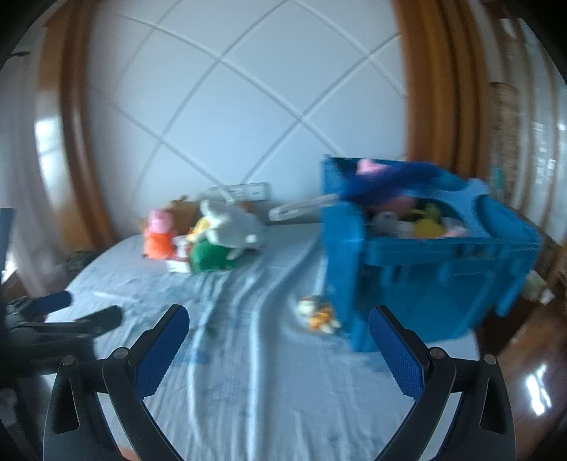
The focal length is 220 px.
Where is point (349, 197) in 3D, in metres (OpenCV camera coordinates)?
(0.100, -0.063, 0.295)

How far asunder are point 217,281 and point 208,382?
0.33 meters

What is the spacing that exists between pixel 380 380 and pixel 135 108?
4.179 feet

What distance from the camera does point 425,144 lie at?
2.218ft

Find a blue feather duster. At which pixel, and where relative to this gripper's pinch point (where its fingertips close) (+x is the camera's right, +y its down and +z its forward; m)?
(386, 177), offset (0.171, -0.139, 0.181)

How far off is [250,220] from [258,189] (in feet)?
0.79

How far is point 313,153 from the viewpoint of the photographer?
83.1cm

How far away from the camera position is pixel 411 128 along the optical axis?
654mm

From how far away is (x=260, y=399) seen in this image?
0.33 m

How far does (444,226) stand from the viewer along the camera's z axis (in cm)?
37.3

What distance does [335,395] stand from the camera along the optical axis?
0.33 meters

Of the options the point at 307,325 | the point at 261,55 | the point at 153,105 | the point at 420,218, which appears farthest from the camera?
the point at 153,105

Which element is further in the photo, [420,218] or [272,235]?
[272,235]

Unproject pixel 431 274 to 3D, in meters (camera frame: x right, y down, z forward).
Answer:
(0.218, 0.047, 0.257)

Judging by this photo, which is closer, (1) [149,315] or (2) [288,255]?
(1) [149,315]

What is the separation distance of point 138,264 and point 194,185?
0.42 m

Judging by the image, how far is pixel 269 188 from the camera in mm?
909

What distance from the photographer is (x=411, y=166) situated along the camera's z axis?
330 mm
